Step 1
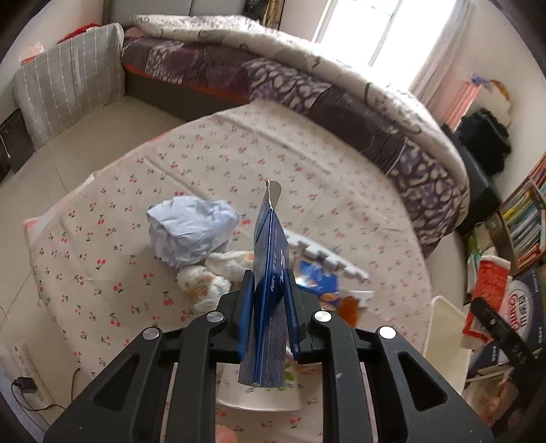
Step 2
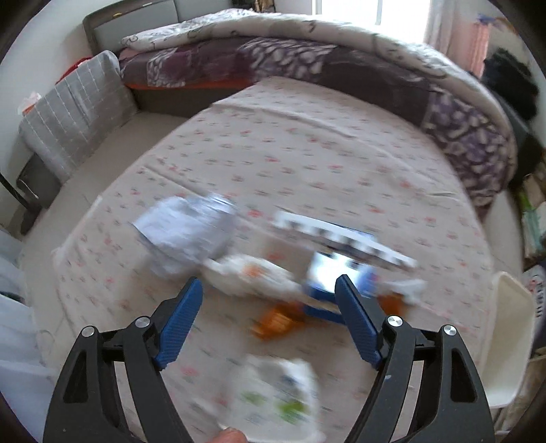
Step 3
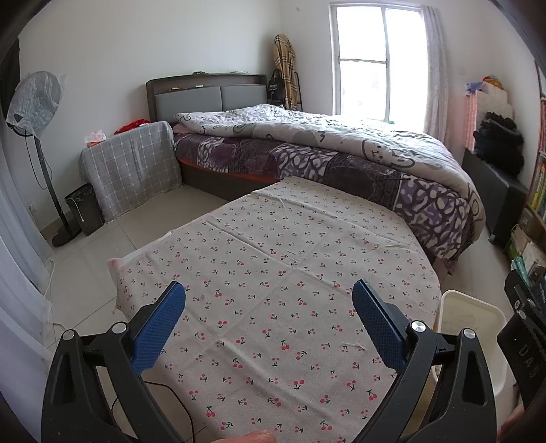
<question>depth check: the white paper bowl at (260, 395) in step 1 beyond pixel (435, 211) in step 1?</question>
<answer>No</answer>
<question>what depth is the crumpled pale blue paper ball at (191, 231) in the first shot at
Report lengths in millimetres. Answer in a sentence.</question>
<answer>The camera's distance to the crumpled pale blue paper ball at (191, 231) in the first shot comes out to 206 millimeters.</answer>
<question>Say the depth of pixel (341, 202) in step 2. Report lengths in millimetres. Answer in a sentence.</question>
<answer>Pixel (341, 202) in step 2 has a depth from the camera of 248 millimeters.</answer>
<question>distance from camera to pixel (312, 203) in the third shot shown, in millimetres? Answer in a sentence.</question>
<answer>In camera coordinates, pixel (312, 203) in the third shot shown has a depth of 608 millimeters.</answer>
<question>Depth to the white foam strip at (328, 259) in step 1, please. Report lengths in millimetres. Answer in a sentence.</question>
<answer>By my estimate, the white foam strip at (328, 259) in step 1 is 256 millimeters from the camera.</answer>
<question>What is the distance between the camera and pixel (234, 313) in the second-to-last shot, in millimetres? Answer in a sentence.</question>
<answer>The picture puts pixel (234, 313) in the second-to-last shot at a depth of 193 millimeters.</answer>
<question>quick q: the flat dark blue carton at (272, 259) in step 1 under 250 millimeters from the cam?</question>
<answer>Yes</answer>
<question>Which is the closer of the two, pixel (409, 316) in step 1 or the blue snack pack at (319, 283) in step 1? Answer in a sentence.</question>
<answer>Of the two, pixel (409, 316) in step 1 and the blue snack pack at (319, 283) in step 1, the one nearest the camera is the blue snack pack at (319, 283) in step 1.</answer>
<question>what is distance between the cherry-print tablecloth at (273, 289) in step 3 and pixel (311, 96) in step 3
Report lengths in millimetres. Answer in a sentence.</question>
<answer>Taking depth into account, the cherry-print tablecloth at (273, 289) in step 3 and pixel (311, 96) in step 3 are 2925 millimeters apart.</answer>
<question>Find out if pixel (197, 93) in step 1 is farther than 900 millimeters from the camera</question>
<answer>No</answer>
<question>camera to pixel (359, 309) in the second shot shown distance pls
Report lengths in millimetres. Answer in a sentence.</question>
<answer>From the lens, pixel (359, 309) in the second shot shown is about 81 millimeters away.</answer>
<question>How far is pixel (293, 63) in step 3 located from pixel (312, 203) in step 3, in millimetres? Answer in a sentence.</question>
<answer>The Euclidean distance from pixel (293, 63) in step 3 to pixel (312, 203) in step 3 measures 2739 millimeters.</answer>
